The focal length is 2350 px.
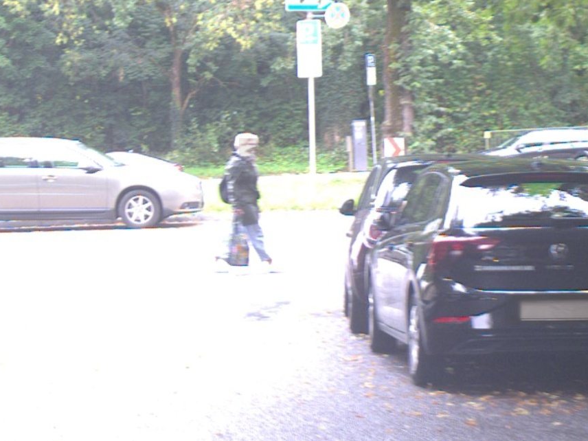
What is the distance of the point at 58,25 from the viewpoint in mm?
75019

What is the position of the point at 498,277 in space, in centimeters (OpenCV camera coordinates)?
(127, 35, 1469)

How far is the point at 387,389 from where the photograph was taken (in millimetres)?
14971

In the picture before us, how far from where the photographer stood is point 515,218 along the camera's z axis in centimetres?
1481

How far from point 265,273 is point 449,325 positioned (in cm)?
1263

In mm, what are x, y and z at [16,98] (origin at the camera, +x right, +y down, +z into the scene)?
(-9082, -3944, 76617)

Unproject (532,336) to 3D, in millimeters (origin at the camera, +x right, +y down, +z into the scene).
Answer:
(1462, 707, 14510)

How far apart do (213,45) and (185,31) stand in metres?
1.95

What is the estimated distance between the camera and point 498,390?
49.0 feet

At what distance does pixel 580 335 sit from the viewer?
14.6m

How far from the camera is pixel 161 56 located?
7570 centimetres

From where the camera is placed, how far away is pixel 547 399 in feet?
47.5

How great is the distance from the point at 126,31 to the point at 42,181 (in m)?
40.6

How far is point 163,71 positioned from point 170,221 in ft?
133

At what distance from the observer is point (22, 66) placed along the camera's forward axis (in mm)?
75451

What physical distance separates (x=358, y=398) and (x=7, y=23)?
60915mm

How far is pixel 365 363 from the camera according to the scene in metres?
16.9
